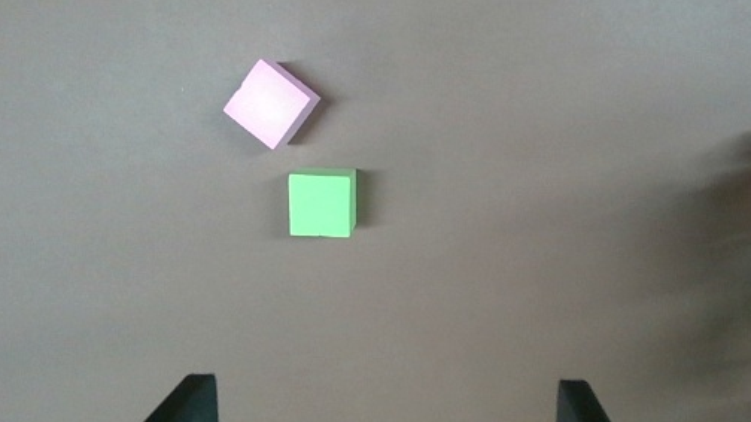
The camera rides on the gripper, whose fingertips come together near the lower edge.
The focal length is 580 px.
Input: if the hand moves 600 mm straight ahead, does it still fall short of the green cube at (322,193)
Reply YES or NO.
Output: NO.
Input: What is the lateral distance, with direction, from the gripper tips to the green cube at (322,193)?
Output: Left: 89 mm.
